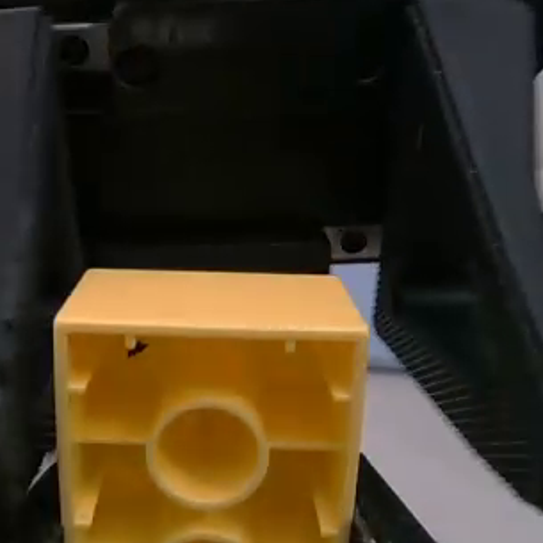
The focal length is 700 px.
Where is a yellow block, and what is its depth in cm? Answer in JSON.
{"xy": [210, 389], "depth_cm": 7.6}
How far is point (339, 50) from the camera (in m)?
0.127
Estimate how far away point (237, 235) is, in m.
0.148
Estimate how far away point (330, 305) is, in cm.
7.9
